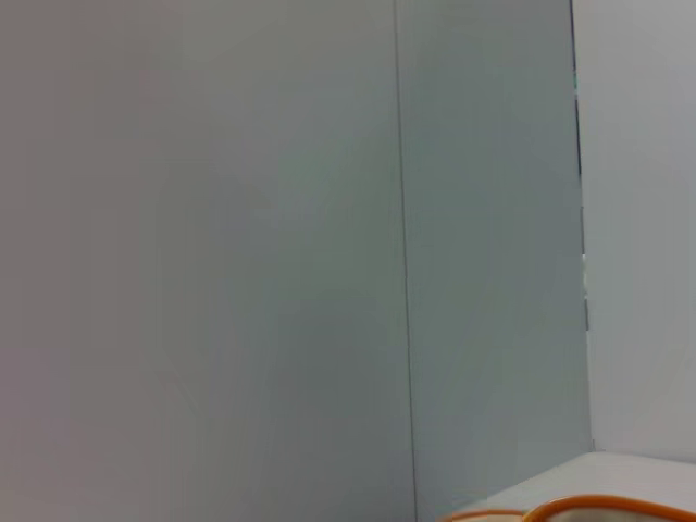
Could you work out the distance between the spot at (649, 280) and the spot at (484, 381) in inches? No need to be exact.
Somewhere around 12 inches.

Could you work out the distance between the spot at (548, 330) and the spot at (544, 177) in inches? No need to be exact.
Somewhere around 8 inches.

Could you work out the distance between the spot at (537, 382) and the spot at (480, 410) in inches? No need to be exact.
Somewhere around 5 inches.

